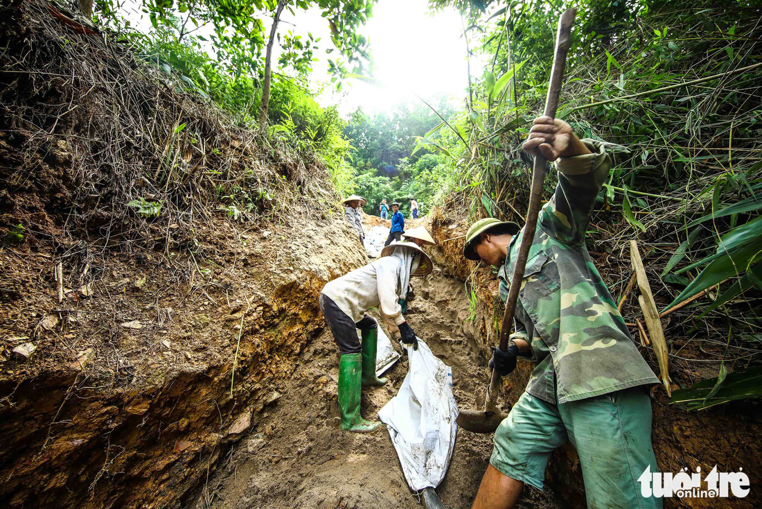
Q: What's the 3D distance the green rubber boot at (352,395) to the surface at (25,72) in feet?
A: 6.5 ft
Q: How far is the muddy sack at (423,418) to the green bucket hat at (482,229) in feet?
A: 3.0 ft
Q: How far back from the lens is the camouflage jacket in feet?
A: 3.1 ft
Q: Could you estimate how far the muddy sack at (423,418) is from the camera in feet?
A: 4.5 ft
